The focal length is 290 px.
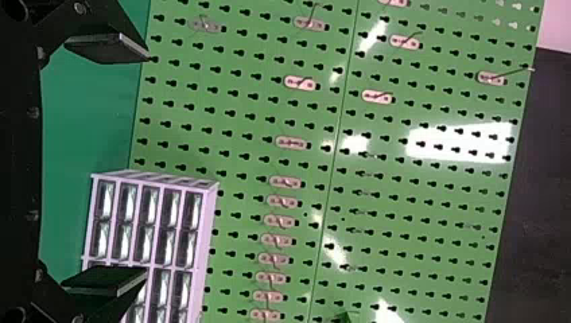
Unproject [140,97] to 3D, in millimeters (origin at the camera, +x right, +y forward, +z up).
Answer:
(-345, 693, 159)

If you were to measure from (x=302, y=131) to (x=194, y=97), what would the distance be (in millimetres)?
276

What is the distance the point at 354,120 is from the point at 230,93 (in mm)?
320

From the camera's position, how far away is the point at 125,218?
55.8cm

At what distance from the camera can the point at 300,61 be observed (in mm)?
720

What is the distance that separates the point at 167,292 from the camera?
569mm

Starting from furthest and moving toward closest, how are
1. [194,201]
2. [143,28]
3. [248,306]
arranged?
[248,306] → [143,28] → [194,201]

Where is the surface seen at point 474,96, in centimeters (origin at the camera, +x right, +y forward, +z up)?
(50.1, 76.1, 17.8)

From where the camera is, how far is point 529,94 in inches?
32.85

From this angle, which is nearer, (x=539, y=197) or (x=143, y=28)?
(x=143, y=28)

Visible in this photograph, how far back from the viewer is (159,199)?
1.838ft

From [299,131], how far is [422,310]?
587 mm

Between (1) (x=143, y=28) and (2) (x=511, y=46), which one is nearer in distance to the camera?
(1) (x=143, y=28)

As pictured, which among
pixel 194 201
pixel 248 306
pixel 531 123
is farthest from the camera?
pixel 531 123

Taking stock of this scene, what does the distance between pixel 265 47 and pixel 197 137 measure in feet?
0.912

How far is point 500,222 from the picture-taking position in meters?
0.787

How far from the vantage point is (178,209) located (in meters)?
0.566

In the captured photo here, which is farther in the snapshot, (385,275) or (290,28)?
(385,275)

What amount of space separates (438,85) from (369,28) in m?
0.231

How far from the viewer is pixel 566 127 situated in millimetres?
851

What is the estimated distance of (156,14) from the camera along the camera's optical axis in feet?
2.249

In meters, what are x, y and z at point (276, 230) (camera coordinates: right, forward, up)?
(-0.021, 0.738, -0.170)

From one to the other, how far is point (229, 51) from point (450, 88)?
574 millimetres
